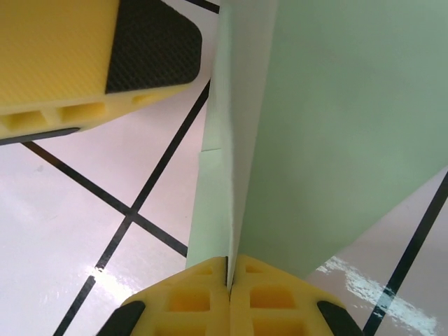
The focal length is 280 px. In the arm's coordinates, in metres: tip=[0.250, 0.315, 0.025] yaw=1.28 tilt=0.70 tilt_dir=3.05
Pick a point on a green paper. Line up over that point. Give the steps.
Green paper: pixel (328, 132)
Going straight down, the gripper lands at: (235, 267)
Error right in the image ≈ 0.040 m
Error up in the image ≈ 0.053 m
Image right, in the arm's axes = (cos(yaw), sin(yaw)) = (cos(1.28), sin(1.28)) = (0.287, 0.958)
Image up, in the arm's axes = (-sin(yaw), cos(yaw)) = (-0.958, 0.287)
Move = error right · image right + error up · image up = 0.040 · (0.287, 0.958) + 0.053 · (-0.958, 0.287) = (-0.039, 0.054) m
New position = tip + move = (0.250, 0.315) + (-0.039, 0.054) = (0.211, 0.369) m
Distance to move = √((-0.039)² + 0.054²) = 0.067 m
Lined up before the move (within 0.02 m)? 0.067 ≥ 0.02, so no
